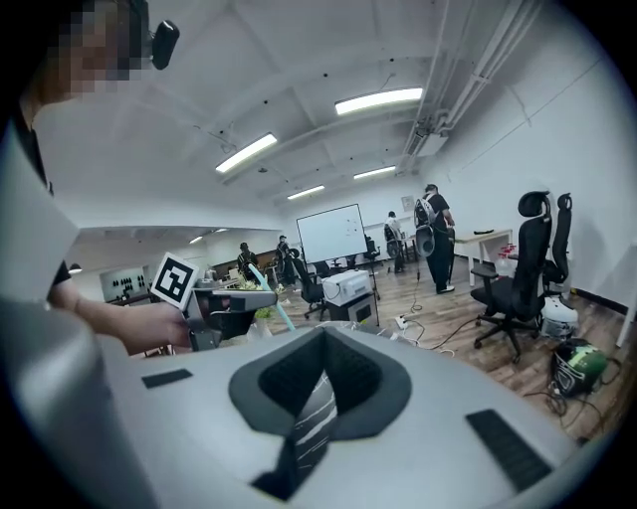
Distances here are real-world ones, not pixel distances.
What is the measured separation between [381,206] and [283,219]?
3.66m

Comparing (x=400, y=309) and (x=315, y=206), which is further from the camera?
(x=315, y=206)

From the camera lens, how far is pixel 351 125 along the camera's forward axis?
8.580ft

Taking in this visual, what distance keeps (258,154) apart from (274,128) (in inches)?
30.04

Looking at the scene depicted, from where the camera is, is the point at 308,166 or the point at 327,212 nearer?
the point at 327,212

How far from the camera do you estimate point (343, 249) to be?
108.49 inches

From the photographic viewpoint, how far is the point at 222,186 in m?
3.57

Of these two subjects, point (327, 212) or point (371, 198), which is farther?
point (371, 198)

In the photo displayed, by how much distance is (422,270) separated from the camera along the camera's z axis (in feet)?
10.92

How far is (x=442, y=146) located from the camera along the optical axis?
2.79 metres

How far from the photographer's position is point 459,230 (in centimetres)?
315.3

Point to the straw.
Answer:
[285,316]

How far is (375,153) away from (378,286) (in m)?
3.83

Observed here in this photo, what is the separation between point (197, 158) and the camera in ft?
7.98

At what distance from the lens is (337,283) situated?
1400 millimetres

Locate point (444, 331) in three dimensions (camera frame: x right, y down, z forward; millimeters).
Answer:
(1269, 825, 1202)

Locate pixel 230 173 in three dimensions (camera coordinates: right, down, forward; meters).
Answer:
(-2.421, -2.083, 3.301)

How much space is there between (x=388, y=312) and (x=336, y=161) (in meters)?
4.27
